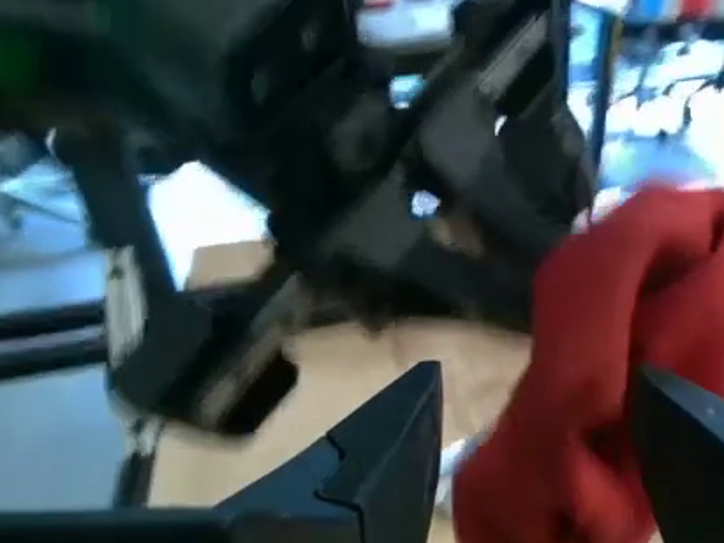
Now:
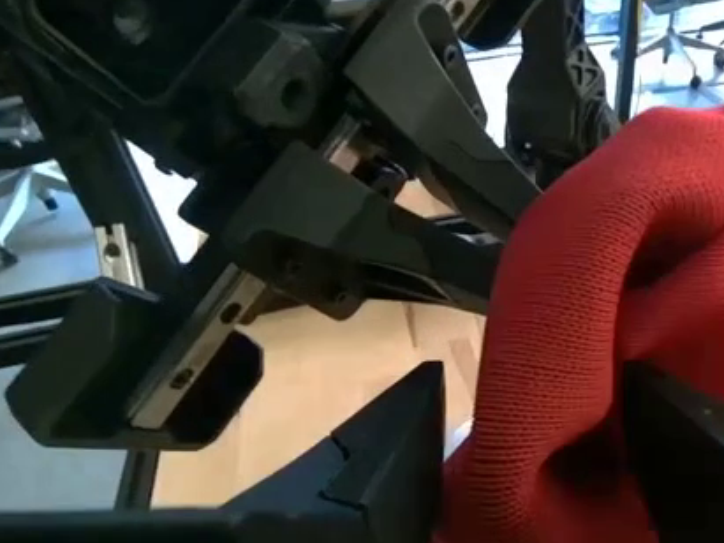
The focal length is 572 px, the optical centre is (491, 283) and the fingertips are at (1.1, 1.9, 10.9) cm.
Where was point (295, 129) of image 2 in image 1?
[362, 173]
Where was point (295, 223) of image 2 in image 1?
[364, 247]
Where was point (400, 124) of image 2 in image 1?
[451, 175]
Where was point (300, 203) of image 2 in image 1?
[368, 231]
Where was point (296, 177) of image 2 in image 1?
[366, 211]
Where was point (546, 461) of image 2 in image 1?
[577, 436]
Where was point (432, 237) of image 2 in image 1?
[466, 262]
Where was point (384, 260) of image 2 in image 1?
[431, 279]
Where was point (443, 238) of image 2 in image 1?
[471, 263]
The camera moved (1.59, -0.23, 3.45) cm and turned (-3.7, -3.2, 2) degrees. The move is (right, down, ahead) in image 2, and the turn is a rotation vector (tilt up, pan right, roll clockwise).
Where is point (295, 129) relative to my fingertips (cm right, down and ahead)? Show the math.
In image 1: (362, 173)
Lens distortion: small
Without the rotation = (362, 173) rotated by (3.7, 3.2, -2) degrees = (389, 140)
Shift in x = 389 - 295 = 94 px
Pixels from centre = 389 - 491 = -102 px
Depth = (focal length * move right - pixels from centre * move ahead) / shift = (572 * 1.59 - (-102) * 3.45) / 94 = (909.48 - (-351.9)) / 94 = 1261.38 / 94 = 13.4 cm
Right of the camera = (x - centre x) * depth / focal length = (295 - 491) * 13.4 / 572 = -4.6 cm
Down from the camera = (y - centre y) * depth / focal length = (129 - 283) * 13.4 / 572 = -3.6 cm
From the fingertips = (right, down, depth) - fingertips = (-4.6, -3.6, 13.4) - (1.1, 1.9, 10.9) = (-5.7, -5.5, 2.5) cm
Is that point where the fingertips would close? no
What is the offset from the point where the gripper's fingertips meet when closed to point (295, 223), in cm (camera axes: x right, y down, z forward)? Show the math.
In image 1: (364, 247)
Lens distortion: small
Without the rotation = (364, 247) rotated by (3.7, 3.2, -2) degrees = (395, 214)
Shift in x = 395 - 295 = 100 px
Pixels from centre = 395 - 491 = -96 px
Depth = (focal length * move right - pixels from centre * move ahead) / shift = (572 * 1.59 - (-96) * 3.45) / 100 = (909.48 - (-331.2)) / 100 = 1240.68 / 100 = 12.4 cm
Right of the camera = (x - centre x) * depth / focal length = (295 - 491) * 12.4 / 572 = -4.2 cm
Down from the camera = (y - centre y) * depth / focal length = (223 - 283) * 12.4 / 572 = -1.3 cm
From the fingertips = (right, down, depth) - fingertips = (-4.2, -1.3, 12.4) - (1.1, 1.9, 10.9) = (-5.3, -3.2, 1.5) cm
Is that point where the fingertips would close? no
